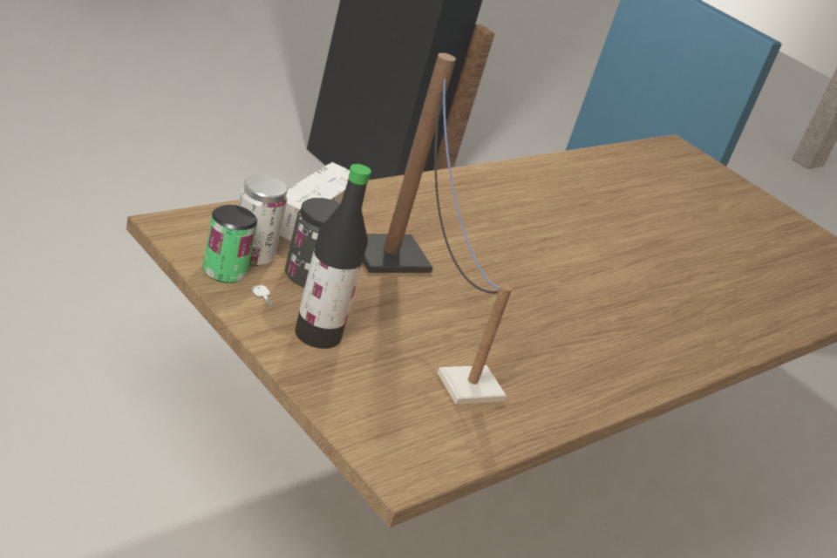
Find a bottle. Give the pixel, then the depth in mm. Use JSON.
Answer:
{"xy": [335, 268], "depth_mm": 1635}

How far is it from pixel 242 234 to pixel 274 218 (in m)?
0.082

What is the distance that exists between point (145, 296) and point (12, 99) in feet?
3.483

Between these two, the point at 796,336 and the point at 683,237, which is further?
the point at 683,237

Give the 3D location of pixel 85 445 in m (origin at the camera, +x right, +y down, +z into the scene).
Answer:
(-0.684, 0.342, 2.253)

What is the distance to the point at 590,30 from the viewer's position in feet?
18.150

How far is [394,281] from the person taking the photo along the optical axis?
1.935 m

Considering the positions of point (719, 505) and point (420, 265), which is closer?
point (420, 265)

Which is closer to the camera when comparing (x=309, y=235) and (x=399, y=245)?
(x=309, y=235)

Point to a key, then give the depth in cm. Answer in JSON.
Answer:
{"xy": [261, 293], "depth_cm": 179.4}

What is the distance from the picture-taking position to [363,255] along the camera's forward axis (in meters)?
1.651

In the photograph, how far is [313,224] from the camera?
1780 mm

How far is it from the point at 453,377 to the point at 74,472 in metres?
0.907

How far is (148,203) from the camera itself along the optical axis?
3094mm

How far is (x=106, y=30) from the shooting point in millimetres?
4014

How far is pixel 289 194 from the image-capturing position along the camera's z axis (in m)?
1.954

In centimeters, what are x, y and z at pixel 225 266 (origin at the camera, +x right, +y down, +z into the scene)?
(-31.2, -2.0, 177.6)

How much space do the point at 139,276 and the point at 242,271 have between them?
1.078 meters

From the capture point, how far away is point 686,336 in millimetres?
2035
